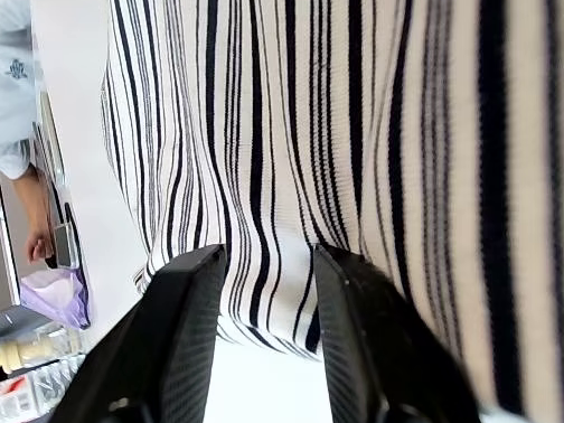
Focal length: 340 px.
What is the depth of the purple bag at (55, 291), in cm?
63.9
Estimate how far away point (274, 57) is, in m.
0.10
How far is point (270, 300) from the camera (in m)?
0.12
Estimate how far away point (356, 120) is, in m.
0.08
